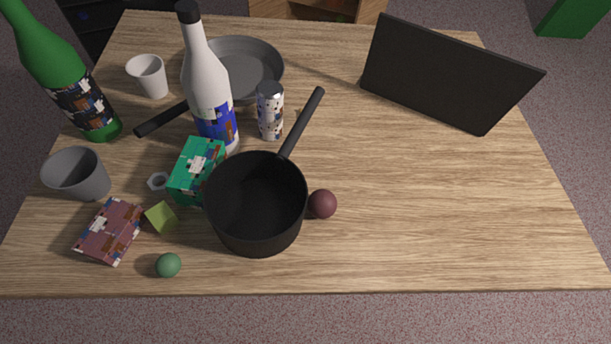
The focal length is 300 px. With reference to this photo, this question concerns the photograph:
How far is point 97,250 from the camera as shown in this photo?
1.518ft

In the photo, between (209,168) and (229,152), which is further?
(229,152)

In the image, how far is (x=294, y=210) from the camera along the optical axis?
1.873 ft

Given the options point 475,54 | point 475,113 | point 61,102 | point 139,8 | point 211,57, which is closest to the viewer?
point 211,57

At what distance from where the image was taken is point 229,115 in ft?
1.77

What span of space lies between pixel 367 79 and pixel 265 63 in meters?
0.27

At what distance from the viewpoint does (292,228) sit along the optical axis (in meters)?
0.46

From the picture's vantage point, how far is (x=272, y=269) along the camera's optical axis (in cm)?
51.3

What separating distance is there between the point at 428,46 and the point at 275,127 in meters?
0.35

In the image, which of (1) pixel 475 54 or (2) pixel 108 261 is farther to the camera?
(1) pixel 475 54

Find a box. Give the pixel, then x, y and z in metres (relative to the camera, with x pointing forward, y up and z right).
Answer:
(194, 170), at (0.519, 0.003, -0.194)

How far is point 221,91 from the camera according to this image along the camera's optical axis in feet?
1.59

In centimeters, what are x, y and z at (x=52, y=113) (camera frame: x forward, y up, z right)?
(178.4, 35.1, -152.0)

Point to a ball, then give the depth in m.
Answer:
(168,265), 0.465 m

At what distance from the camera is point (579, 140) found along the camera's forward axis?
203.6 centimetres

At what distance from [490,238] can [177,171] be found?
601 millimetres

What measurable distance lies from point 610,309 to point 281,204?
6.092 ft

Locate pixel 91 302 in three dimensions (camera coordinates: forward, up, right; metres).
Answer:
(1.272, -0.557, -0.920)

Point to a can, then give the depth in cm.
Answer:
(270, 109), 57.1 cm

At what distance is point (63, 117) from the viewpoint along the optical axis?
1.77 meters
